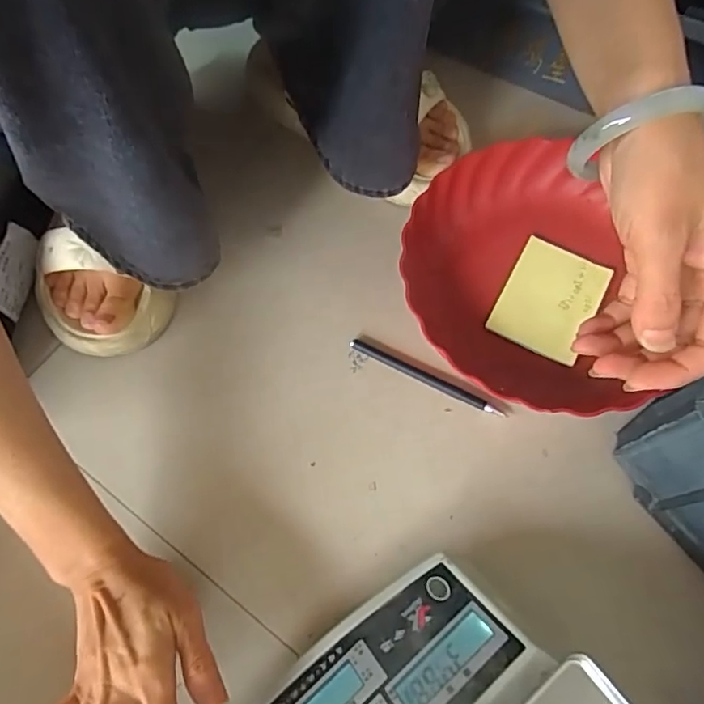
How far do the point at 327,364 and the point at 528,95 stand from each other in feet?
1.183

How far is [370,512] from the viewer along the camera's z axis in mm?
423

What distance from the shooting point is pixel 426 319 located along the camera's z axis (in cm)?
43.1

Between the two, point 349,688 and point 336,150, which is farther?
point 336,150

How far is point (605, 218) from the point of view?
51.2cm

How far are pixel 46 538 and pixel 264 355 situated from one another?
7.98 inches

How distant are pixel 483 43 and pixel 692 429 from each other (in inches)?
17.04

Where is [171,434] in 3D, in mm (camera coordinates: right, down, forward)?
(-146, 66, 448)

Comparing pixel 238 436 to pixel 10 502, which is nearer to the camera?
pixel 10 502

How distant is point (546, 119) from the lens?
0.571 metres

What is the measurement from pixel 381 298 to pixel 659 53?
0.882 ft

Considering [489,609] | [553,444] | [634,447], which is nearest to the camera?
[489,609]

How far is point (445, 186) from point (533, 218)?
0.093 metres

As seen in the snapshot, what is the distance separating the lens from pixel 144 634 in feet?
1.079

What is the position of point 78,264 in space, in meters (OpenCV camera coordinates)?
(-0.215, -0.069, 0.438)

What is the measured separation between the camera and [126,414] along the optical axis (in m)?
0.453

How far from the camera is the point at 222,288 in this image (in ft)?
1.621

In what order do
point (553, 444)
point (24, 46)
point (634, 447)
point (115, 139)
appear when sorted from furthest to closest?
point (553, 444), point (634, 447), point (115, 139), point (24, 46)

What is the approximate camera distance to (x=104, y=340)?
1.469 ft

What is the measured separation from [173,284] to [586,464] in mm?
341

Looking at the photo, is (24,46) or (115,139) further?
(115,139)

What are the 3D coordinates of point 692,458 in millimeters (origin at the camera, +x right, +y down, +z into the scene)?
(211, 66, 345)

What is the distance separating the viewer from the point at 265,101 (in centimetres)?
58.1
